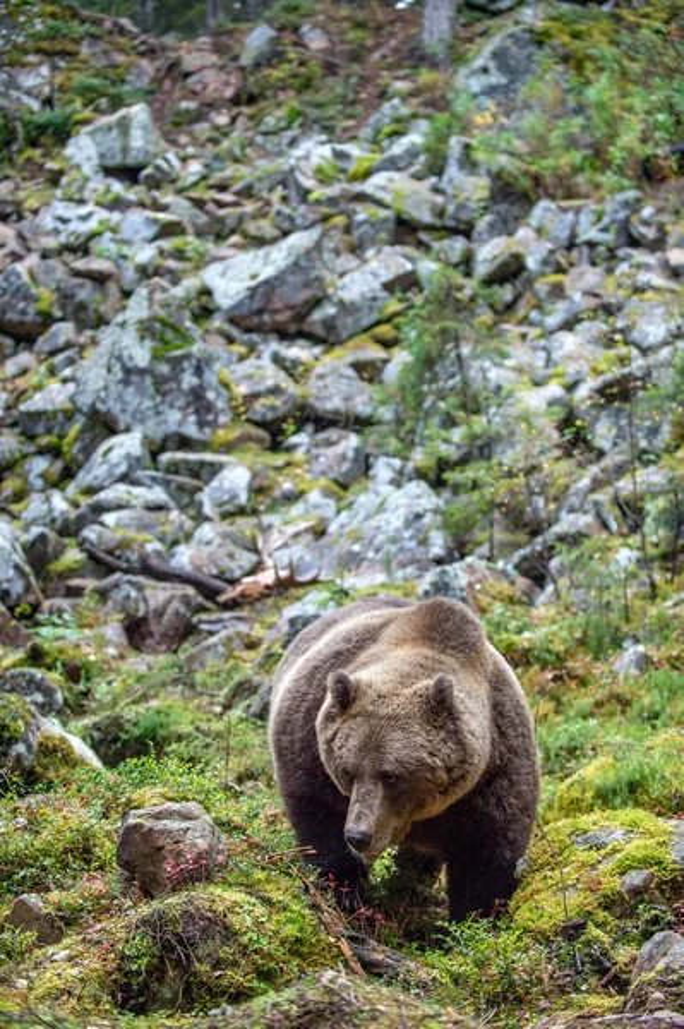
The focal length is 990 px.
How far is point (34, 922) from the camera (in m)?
4.176
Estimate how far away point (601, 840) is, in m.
5.211
